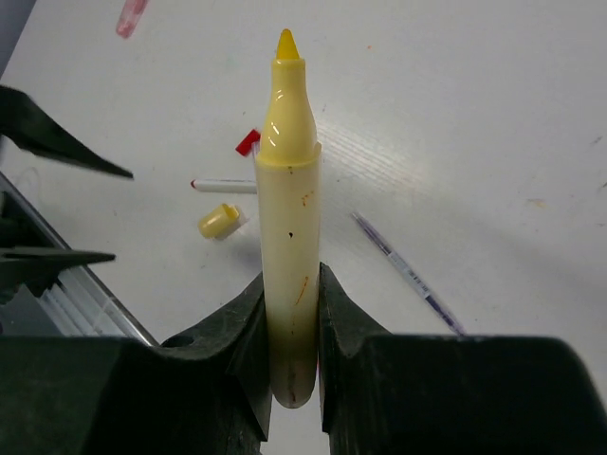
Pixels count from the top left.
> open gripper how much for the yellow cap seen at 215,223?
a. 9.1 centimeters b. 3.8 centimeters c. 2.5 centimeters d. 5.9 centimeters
c.
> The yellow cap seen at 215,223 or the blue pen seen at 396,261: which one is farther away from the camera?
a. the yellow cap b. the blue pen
a.
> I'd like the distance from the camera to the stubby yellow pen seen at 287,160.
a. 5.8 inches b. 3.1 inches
b.
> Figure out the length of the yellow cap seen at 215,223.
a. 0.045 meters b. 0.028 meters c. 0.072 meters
a.
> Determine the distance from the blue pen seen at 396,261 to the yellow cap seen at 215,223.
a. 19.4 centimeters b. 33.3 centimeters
a.
